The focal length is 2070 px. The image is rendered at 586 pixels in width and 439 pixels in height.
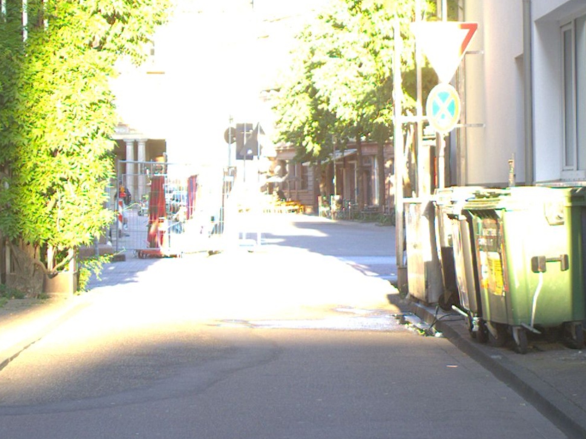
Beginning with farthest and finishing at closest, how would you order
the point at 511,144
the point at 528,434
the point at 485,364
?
the point at 511,144, the point at 485,364, the point at 528,434

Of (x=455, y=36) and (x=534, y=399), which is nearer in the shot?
(x=534, y=399)

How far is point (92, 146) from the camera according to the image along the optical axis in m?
26.9

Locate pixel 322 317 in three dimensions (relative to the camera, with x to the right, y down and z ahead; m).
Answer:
(0.34, 1.14, 24.37)

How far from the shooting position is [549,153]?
68.3 ft

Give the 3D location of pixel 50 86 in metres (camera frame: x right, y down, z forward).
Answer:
(-3.19, -1.74, 27.19)

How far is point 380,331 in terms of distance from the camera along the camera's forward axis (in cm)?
2158

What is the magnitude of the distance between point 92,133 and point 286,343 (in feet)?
24.9

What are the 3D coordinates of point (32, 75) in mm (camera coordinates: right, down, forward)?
(-3410, -1883, 27145)

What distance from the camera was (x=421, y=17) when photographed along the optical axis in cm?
2747

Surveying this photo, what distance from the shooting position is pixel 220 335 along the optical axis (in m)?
21.0

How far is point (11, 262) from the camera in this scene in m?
26.7

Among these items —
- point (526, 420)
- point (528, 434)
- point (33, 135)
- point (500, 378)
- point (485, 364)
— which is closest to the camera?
point (528, 434)

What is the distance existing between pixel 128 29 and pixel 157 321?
6.42m

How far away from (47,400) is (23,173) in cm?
1297

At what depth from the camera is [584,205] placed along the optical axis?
55.4ft

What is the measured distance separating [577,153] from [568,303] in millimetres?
4082

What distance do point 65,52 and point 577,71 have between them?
8940 mm

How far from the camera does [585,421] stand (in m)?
12.8

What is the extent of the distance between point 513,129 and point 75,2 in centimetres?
655

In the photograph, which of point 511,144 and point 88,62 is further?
point 88,62

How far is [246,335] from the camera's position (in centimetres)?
2102

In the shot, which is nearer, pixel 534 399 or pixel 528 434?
pixel 528 434
